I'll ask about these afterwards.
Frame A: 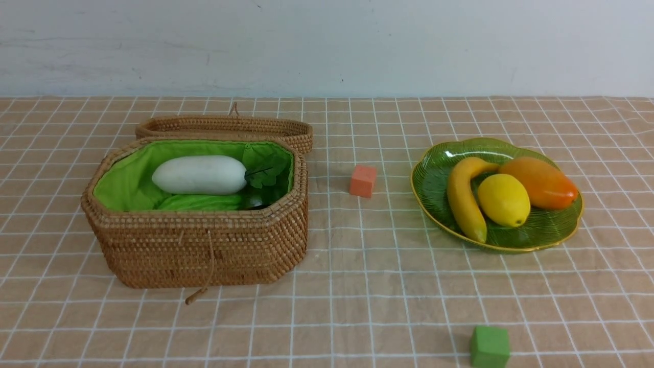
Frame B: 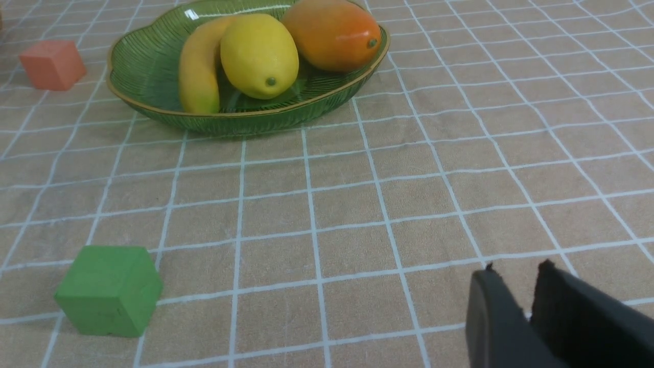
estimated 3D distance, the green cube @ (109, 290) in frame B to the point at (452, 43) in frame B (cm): 40.5
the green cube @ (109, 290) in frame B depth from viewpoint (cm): 22.9
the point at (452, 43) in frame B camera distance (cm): 48.8
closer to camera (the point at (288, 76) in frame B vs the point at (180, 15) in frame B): point at (288, 76) in frame B
